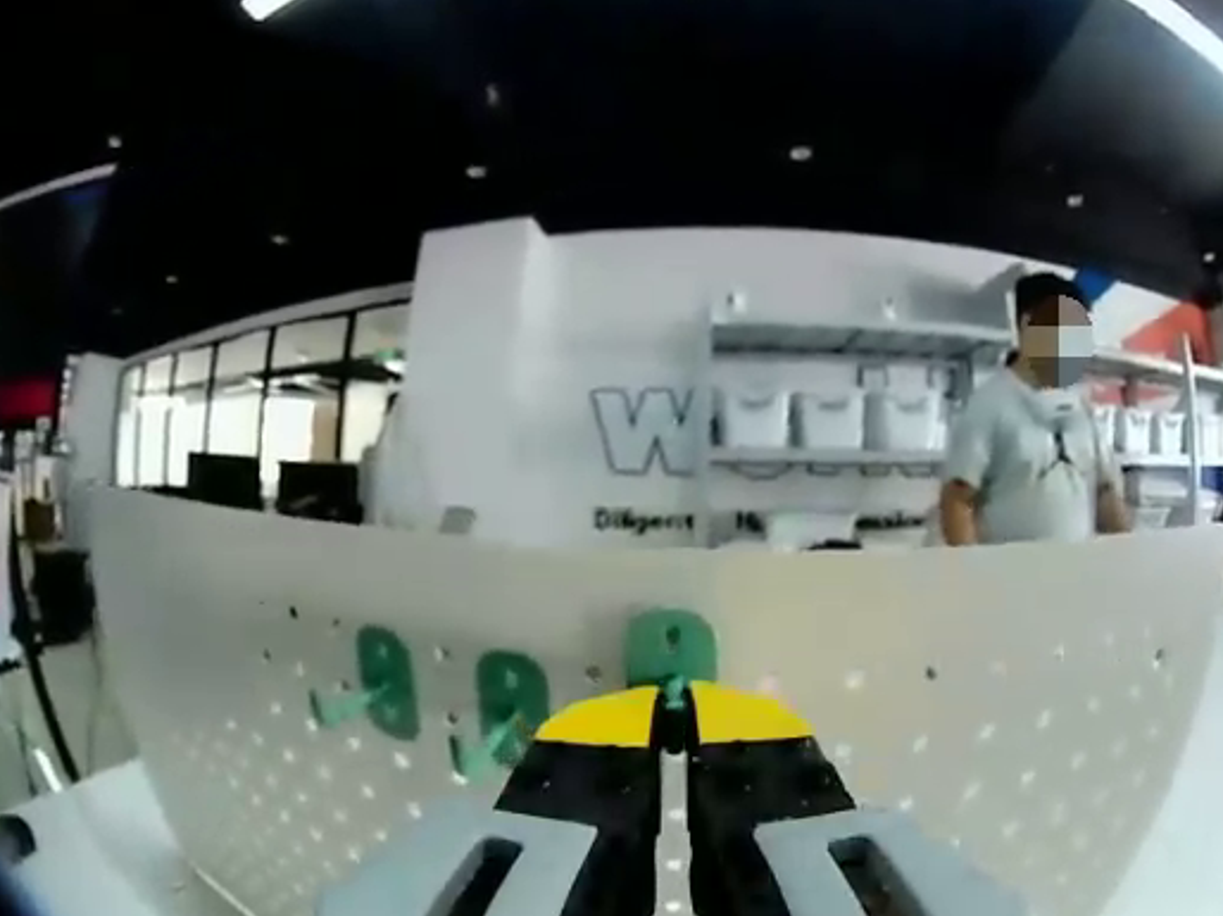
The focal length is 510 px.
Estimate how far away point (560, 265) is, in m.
2.786
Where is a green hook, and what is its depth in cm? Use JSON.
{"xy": [669, 648], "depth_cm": 13.0}
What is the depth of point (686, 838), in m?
0.134
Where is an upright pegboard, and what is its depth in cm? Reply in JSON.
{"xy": [971, 695], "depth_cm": 12.8}
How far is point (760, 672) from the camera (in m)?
0.135
